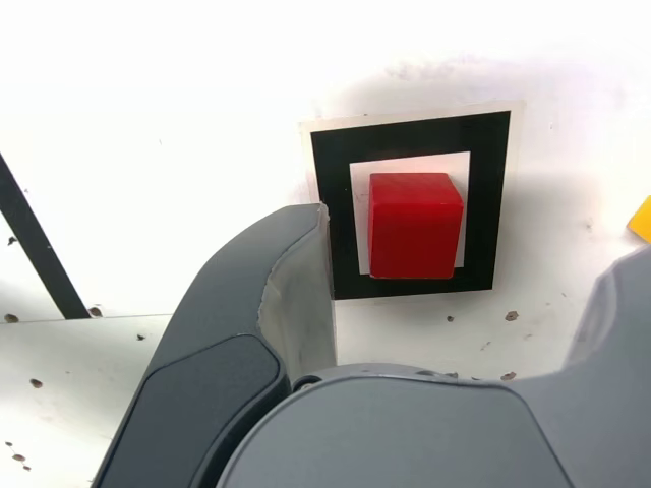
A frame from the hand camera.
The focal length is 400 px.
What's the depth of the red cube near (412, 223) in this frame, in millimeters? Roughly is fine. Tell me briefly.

Around 178 millimeters.

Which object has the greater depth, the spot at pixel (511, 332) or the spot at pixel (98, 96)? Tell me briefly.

The spot at pixel (511, 332).

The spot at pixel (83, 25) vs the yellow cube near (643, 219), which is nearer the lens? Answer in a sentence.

It's the spot at pixel (83, 25).

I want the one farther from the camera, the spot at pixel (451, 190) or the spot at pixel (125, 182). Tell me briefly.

the spot at pixel (125, 182)

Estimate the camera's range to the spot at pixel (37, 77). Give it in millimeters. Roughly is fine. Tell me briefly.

About 194 millimeters from the camera.

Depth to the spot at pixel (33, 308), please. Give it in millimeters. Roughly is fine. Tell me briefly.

Roughly 271 millimeters.

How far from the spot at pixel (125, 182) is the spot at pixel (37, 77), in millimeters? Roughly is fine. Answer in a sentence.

The distance is about 63 millimeters.

